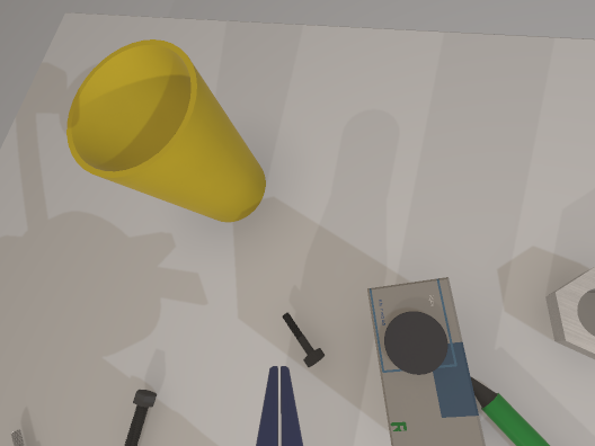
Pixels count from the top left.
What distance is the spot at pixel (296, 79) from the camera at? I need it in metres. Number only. 0.308
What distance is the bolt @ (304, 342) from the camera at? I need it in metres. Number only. 0.246
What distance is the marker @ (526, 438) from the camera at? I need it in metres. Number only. 0.200
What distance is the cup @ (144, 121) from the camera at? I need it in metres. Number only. 0.244
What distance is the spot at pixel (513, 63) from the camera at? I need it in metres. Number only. 0.263
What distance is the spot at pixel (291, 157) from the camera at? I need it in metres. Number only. 0.291
